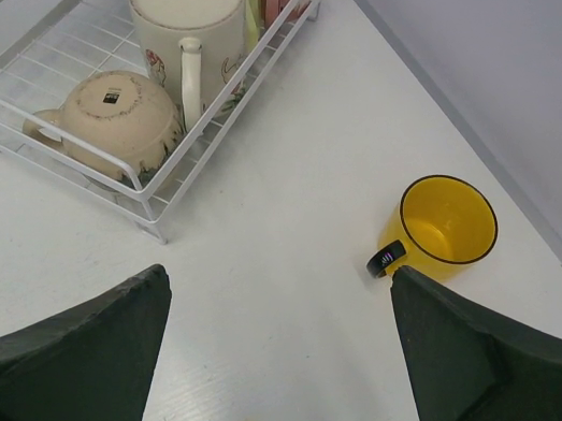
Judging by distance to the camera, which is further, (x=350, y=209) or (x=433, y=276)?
(x=350, y=209)

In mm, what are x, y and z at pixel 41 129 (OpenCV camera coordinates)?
(-233, -79, 408)

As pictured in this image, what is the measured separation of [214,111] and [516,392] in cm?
35.9

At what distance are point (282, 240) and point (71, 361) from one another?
1.181ft

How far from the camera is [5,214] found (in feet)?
1.405

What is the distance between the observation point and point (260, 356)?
1.247ft

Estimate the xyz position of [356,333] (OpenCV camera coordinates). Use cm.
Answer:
(7.2, 11.8, 39.7)

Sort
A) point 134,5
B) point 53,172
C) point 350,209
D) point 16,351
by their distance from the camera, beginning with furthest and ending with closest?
point 350,209 → point 53,172 → point 134,5 → point 16,351

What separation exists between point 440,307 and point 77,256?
1.289 feet

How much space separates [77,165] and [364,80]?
0.372 m

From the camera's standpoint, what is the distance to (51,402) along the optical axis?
7.3 cm

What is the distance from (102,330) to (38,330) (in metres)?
0.013

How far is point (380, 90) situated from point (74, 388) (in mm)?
534

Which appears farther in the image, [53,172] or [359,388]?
[53,172]

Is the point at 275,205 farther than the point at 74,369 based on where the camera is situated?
Yes

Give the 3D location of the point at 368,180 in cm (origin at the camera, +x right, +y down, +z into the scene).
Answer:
(10.0, -3.4, 48.1)

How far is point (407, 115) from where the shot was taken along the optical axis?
53.3 cm

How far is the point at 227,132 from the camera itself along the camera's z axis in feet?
1.635

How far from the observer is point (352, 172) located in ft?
1.592

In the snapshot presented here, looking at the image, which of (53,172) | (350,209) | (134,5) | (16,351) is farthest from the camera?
(350,209)

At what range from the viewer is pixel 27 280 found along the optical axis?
397 millimetres

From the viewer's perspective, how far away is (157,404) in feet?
1.164

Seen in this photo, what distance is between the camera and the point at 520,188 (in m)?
0.498
